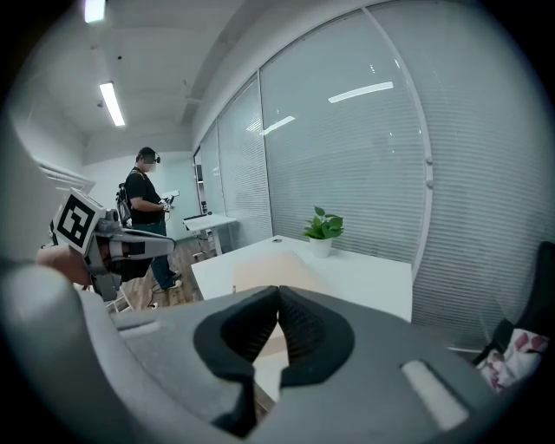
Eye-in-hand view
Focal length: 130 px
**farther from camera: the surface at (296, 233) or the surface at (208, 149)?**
the surface at (208, 149)

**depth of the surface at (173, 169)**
approximately 2.88m

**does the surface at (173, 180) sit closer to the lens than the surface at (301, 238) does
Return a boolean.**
false

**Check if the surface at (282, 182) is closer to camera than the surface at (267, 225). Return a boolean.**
true

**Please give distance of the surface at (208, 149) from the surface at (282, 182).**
approximately 2.04m

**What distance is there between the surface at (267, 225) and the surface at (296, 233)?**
approximately 0.35m

